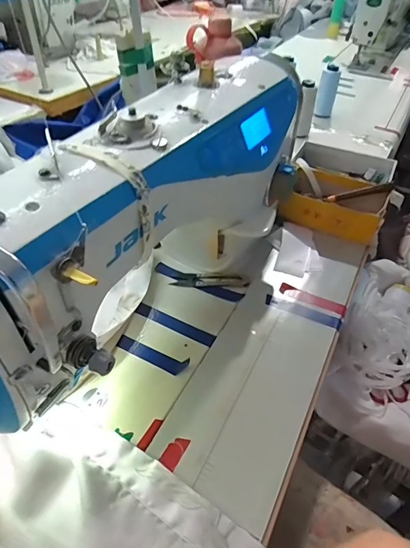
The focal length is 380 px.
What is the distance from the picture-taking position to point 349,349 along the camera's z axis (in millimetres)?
687

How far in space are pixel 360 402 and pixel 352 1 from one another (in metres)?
1.85

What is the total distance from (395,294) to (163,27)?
59.46 inches

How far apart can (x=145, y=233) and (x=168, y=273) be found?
0.22 meters

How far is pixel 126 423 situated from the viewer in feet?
1.19

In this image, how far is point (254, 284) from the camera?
0.50 metres

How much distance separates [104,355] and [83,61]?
1217mm

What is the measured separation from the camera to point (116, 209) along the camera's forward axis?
0.857 ft

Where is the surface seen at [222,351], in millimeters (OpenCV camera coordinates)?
(20, 86, 426)

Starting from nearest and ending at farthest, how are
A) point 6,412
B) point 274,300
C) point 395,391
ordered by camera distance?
point 6,412 < point 274,300 < point 395,391

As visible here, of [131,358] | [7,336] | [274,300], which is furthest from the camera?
[274,300]

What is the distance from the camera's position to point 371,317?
72.4 centimetres

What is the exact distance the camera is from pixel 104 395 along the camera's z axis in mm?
385

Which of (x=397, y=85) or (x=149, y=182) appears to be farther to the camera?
(x=397, y=85)

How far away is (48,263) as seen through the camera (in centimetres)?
22.3

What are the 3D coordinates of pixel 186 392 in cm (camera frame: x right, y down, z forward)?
(-1.9, 12.2, 39.2)

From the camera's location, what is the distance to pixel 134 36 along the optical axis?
663 mm

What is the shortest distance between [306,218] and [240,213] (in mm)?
163

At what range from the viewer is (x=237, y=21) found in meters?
1.73

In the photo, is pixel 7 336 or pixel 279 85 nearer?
pixel 7 336

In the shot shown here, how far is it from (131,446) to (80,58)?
1.26 meters

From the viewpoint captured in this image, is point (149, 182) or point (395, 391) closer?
point (149, 182)

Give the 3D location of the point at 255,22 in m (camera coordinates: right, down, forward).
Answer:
(0.222, -1.103, 1.676)
